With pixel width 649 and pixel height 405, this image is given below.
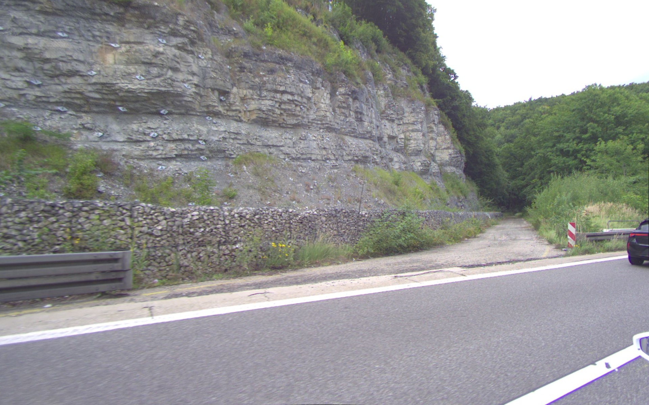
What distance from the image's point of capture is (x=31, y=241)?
591 cm

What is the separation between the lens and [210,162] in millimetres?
15832

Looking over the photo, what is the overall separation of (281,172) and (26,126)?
410 inches

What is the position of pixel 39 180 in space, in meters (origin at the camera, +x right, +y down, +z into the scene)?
(-9.00, -0.74, 10.39)

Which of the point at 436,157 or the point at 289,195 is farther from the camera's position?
the point at 436,157

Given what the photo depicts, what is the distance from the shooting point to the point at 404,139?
41388 millimetres

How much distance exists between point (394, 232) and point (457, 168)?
55921 millimetres

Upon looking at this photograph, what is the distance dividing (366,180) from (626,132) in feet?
138

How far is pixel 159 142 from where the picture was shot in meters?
14.7

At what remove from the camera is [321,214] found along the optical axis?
10.6m

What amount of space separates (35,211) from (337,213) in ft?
25.3

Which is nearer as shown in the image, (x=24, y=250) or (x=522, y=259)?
(x=24, y=250)

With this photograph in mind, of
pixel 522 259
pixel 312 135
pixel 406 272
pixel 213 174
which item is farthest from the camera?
pixel 312 135

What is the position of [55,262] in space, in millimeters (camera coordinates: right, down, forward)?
(-4202, 861, 5157)

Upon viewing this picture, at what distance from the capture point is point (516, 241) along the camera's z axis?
57.5 feet

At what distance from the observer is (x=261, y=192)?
52.5 ft

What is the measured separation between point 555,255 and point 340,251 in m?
7.86

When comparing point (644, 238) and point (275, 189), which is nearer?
point (644, 238)

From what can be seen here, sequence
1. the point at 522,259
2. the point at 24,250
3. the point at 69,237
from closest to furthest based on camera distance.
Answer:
the point at 24,250, the point at 69,237, the point at 522,259

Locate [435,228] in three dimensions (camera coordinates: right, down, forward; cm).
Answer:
(492, 102, 1509)

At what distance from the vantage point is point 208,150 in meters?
16.0

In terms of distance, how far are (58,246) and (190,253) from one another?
235 cm

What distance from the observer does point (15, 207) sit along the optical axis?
19.3ft
